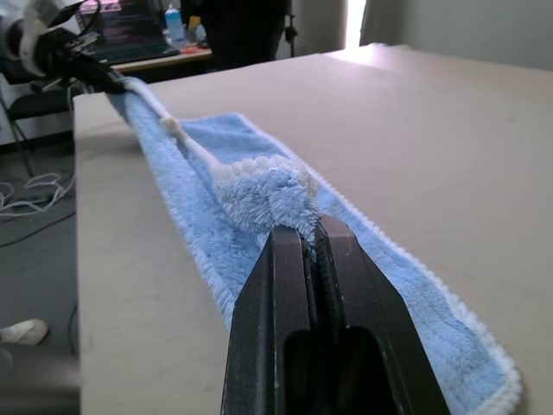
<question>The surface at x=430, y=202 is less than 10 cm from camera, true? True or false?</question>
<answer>False.</answer>
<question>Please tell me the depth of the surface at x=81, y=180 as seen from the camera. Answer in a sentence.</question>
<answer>It's roughly 34.9 cm from the lens.</answer>
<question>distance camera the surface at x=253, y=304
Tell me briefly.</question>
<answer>6.4 cm from the camera.</answer>
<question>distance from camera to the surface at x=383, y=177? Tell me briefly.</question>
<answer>Estimated at 30.8 cm.</answer>
